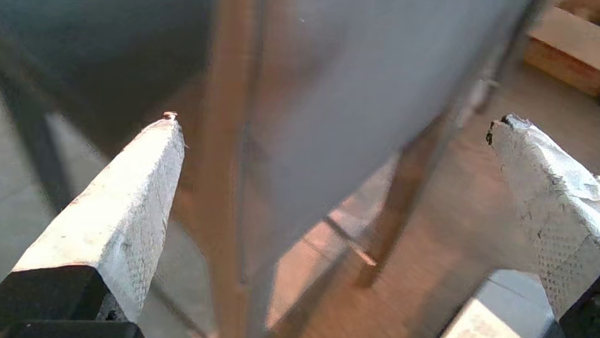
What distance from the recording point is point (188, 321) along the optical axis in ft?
2.49

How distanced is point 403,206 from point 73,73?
440 millimetres

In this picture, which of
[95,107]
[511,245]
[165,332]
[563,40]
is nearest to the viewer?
[95,107]

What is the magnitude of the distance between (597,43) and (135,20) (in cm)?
156.3

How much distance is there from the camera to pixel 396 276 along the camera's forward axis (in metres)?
0.89

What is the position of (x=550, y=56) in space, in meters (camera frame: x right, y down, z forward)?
(0.850, -0.382, 1.355)

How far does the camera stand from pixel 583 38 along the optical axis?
1.38 meters

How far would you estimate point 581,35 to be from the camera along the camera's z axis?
4.551 ft

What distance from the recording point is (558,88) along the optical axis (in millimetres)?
1469

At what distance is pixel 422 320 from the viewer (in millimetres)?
836

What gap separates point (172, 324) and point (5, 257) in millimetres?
352

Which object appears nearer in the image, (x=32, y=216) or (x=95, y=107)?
(x=95, y=107)

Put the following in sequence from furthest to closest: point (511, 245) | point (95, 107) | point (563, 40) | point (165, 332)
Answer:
point (563, 40)
point (511, 245)
point (165, 332)
point (95, 107)

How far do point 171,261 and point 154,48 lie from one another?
1.869 ft

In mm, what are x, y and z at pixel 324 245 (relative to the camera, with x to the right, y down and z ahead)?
(55, 169, 916)

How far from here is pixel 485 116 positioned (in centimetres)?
133.4

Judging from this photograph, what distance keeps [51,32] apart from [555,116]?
1.51 m

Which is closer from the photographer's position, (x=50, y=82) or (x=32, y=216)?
(x=50, y=82)

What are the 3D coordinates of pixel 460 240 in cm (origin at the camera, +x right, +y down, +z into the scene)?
(39.0, 17.2, 98.9)

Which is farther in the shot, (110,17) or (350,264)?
(350,264)

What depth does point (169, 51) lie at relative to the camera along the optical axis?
0.36 metres

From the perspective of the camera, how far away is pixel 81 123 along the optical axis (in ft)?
0.99

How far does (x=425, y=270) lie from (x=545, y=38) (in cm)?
98.5
